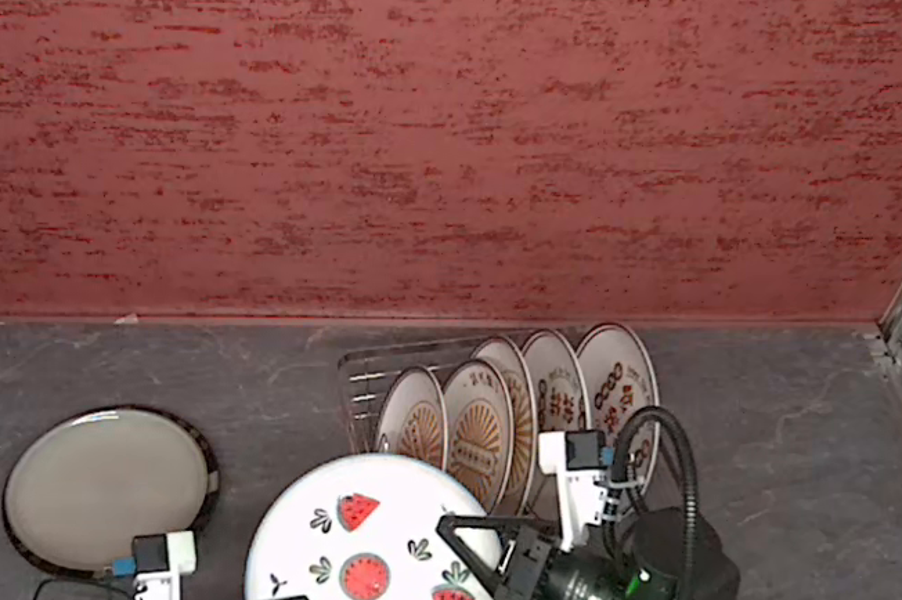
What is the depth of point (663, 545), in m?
0.66
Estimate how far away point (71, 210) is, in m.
1.15
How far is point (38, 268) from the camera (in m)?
1.22
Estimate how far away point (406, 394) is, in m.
1.03
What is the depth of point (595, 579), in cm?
73.0
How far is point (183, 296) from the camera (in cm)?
125.8
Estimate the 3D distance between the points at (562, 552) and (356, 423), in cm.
41.8
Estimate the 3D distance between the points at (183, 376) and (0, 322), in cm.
25.6
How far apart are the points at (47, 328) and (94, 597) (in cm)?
40.3
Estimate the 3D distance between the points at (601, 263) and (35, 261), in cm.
68.6
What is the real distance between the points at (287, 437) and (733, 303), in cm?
59.2
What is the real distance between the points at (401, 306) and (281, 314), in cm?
15.5
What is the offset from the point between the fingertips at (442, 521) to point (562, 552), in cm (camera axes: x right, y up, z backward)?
8.6, -1.7, 6.0
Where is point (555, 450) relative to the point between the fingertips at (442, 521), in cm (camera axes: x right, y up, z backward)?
8.3, 5.9, 4.7
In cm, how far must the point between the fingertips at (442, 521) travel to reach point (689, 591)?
23.1
